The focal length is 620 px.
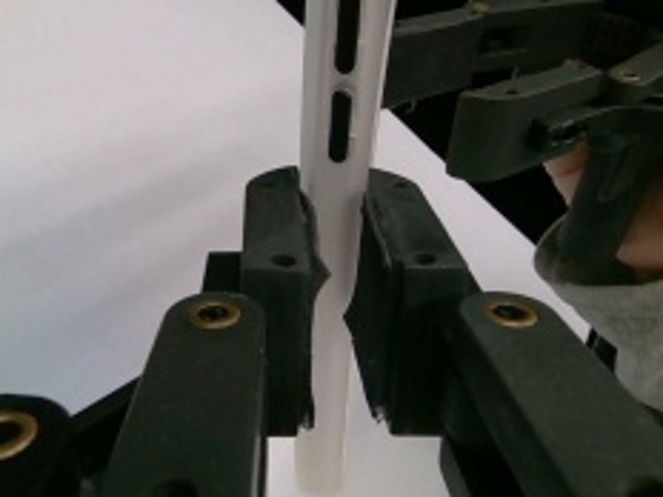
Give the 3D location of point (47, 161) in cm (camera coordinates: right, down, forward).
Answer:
(-14.6, -4.5, 30.7)

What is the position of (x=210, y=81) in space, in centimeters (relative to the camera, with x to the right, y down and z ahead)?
(-8.8, -12.1, 43.8)

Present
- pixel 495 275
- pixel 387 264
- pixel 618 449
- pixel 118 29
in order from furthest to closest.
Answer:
1. pixel 495 275
2. pixel 118 29
3. pixel 387 264
4. pixel 618 449

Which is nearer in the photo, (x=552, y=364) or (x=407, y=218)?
(x=552, y=364)

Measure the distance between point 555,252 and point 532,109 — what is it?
140 millimetres

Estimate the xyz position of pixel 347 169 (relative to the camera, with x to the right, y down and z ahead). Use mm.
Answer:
(2, -13, 104)

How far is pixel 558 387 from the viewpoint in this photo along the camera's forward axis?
6.5 centimetres

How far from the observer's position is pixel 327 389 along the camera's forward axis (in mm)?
129

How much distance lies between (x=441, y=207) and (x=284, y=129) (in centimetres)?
15.1

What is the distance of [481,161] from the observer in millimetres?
157

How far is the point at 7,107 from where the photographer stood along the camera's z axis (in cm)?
31.1

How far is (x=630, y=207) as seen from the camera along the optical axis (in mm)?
244

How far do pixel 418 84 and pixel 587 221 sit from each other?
102 millimetres

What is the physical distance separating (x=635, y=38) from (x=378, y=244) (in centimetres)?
14.9

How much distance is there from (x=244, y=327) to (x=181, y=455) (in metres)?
0.021

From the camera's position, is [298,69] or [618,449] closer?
[618,449]

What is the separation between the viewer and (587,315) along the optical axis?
0.288 m

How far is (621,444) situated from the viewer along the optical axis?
5.8 cm

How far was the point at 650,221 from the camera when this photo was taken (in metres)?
0.251

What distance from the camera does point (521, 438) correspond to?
6.2 centimetres

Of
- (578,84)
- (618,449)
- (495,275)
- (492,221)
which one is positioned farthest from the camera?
(492,221)

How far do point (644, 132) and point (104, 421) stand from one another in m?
0.162

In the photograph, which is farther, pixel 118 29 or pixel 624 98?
pixel 118 29
